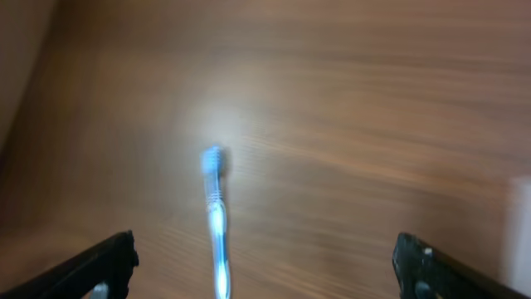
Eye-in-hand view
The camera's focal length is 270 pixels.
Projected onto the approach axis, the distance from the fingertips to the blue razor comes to 234 millimeters.
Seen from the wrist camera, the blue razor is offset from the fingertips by 67 millimeters to the left.
